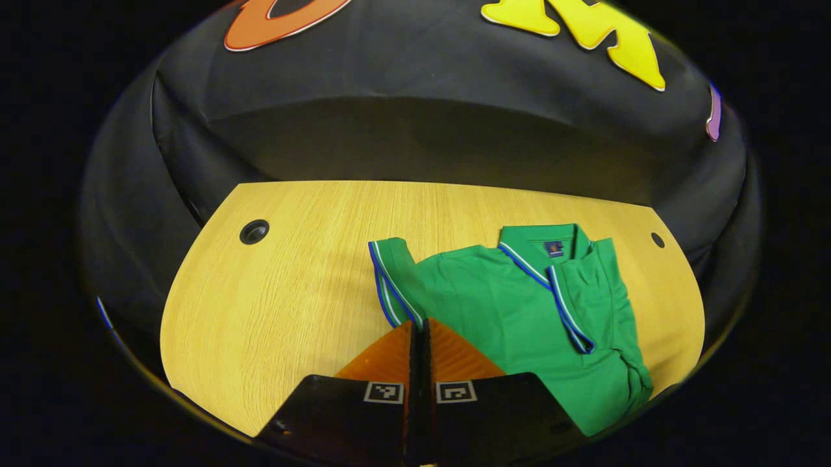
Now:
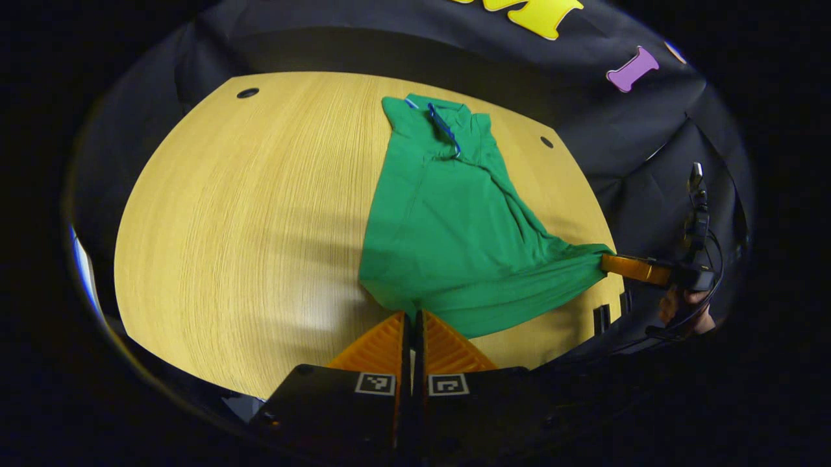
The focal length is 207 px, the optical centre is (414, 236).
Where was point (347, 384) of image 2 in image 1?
on the gripper
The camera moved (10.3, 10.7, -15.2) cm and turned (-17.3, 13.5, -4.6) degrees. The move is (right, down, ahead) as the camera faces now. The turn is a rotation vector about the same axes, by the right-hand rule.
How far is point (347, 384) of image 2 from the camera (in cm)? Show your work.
Same point in image 1: it moves with the camera, so can't triangulate
Depth by eye ~ 5.6 cm
